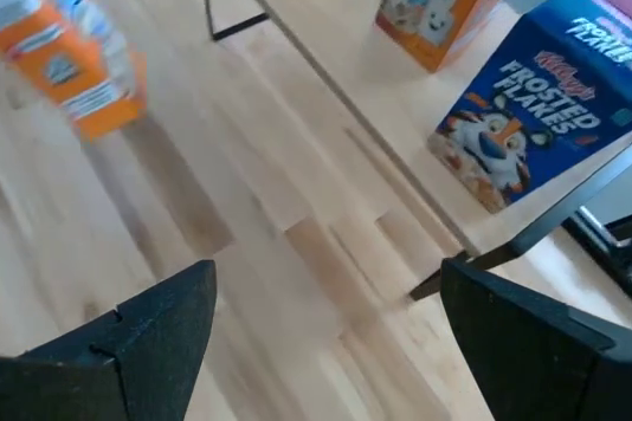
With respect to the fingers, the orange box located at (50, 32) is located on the left.
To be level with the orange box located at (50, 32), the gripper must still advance 4.9 inches.
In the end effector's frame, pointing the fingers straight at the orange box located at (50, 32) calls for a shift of 5.6 inches to the left and 2.8 inches up.
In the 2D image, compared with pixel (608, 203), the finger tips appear lower.
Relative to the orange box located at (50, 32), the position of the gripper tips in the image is lower.
